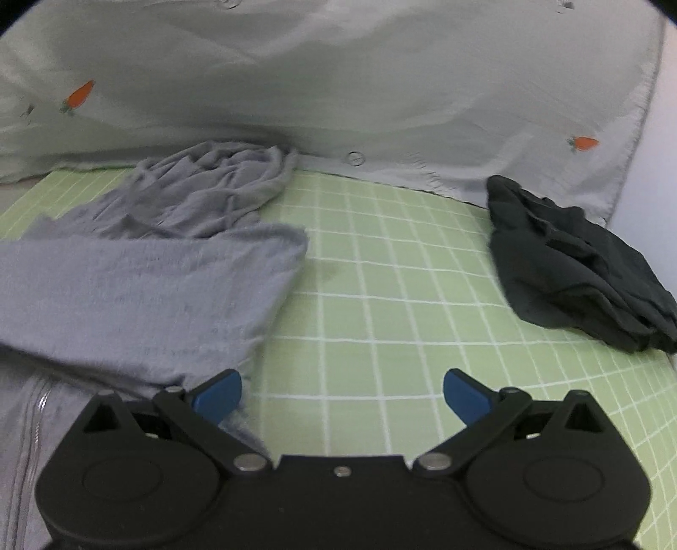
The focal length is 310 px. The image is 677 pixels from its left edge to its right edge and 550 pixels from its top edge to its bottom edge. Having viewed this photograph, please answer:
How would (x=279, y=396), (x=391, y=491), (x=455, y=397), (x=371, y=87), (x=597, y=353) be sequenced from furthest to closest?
(x=371, y=87) → (x=597, y=353) → (x=279, y=396) → (x=455, y=397) → (x=391, y=491)

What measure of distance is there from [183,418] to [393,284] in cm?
23.9

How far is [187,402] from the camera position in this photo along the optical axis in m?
0.085

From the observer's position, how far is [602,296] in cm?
24.6

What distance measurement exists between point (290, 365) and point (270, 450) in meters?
0.062

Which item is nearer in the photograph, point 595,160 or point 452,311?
point 452,311

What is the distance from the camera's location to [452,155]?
45.1 centimetres

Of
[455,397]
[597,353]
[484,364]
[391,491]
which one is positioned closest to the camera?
[391,491]

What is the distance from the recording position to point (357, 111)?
15.19 inches

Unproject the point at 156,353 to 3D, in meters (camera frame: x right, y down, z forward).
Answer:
(-0.124, 0.039, 0.177)

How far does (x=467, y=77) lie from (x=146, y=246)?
0.458 meters

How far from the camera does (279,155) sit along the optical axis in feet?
1.264

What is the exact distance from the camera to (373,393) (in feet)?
0.670

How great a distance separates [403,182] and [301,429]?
393mm

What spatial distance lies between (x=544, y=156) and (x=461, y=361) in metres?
0.455

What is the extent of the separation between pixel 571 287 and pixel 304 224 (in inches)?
11.39

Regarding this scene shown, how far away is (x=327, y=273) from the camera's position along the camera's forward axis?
281 millimetres

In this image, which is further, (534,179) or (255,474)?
(534,179)

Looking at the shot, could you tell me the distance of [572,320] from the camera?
283mm

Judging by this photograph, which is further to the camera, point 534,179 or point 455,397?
point 534,179

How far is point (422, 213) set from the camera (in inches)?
15.88

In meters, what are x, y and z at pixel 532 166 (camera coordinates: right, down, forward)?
(0.336, -0.230, 0.464)

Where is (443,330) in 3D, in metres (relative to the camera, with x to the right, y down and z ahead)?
(0.082, 0.031, 0.257)
